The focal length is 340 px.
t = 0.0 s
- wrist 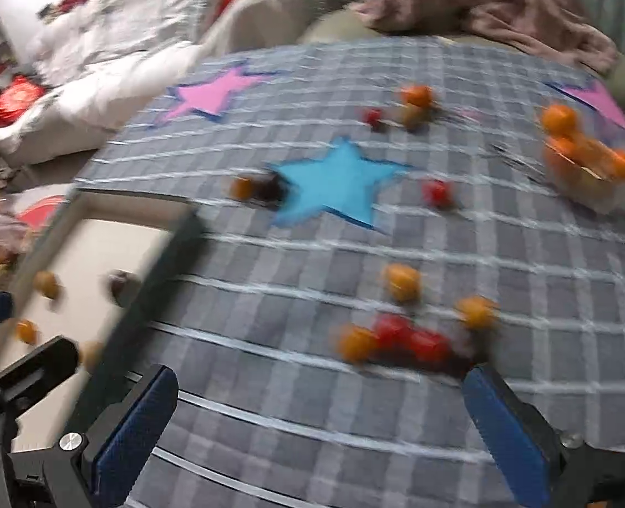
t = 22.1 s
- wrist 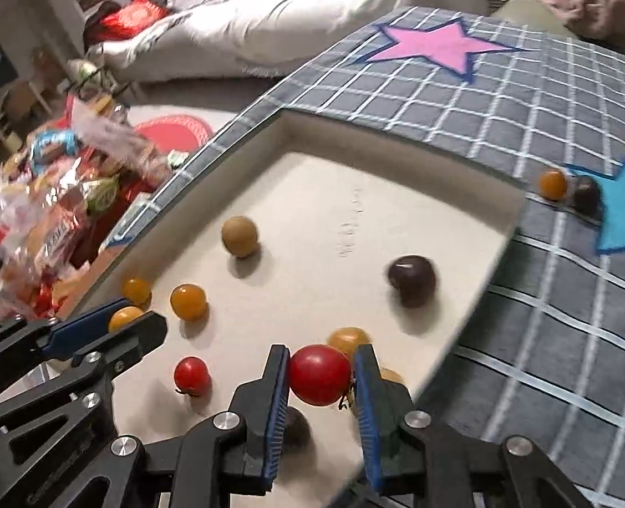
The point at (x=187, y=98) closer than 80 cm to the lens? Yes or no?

no

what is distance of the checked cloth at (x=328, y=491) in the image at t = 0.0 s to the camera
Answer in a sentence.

The z-distance from the camera to the checked cloth at (x=328, y=491) in the image at t = 0.0 s is 14.9 cm.

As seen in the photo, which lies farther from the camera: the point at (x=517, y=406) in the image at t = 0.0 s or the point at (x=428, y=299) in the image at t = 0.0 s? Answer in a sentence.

Of the point at (x=517, y=406) in the image at t = 0.0 s and the point at (x=428, y=299) in the image at t = 0.0 s, the more remote from the camera is the point at (x=428, y=299) in the image at t = 0.0 s.

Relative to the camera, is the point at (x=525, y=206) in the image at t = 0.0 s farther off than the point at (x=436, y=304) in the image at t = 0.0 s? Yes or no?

yes

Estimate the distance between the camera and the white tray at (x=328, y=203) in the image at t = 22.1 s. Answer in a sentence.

Looking through the camera, the white tray at (x=328, y=203) in the image at t = 22.1 s is about 23.9 cm away.

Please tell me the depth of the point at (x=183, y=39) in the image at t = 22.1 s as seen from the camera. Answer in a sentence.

From where the picture was taken, the point at (x=183, y=39) in the image at t = 22.1 s is about 137.7 cm away.

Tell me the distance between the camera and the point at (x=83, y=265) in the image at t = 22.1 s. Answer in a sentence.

The depth of the point at (x=83, y=265) in the image at t = 22.1 s is 50.3 cm.

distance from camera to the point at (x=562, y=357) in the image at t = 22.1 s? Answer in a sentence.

The camera depth at the point at (x=562, y=357) in the image at t = 22.1 s is 13.9 cm.

